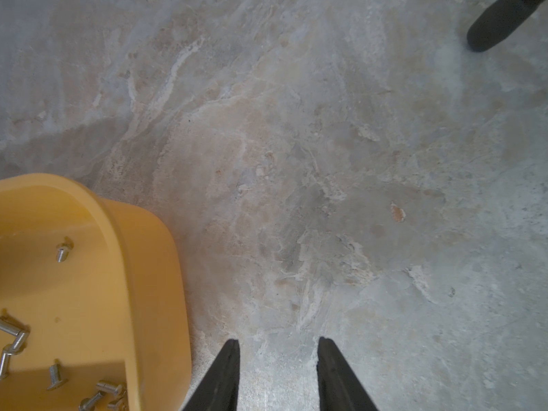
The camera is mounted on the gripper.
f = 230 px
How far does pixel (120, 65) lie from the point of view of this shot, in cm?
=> 19.3 centimetres.
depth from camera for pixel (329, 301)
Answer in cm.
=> 15.0 centimetres.
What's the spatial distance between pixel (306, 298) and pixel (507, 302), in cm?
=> 11.9 centimetres.
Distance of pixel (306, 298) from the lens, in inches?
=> 6.0 inches.
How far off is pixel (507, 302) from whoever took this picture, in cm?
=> 13.1 centimetres.
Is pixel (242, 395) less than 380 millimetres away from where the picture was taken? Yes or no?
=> Yes.
